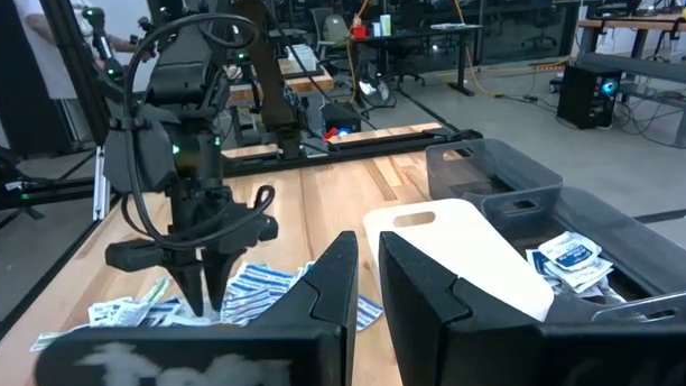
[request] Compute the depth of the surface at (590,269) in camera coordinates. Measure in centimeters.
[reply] 39.0
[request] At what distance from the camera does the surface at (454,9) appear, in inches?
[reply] 162.4
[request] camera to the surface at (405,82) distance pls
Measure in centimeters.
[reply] 498.5
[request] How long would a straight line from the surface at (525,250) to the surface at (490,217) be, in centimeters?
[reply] 6.4
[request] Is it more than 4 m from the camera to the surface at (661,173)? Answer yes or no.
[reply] no
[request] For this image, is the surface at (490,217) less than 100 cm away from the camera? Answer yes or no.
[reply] yes
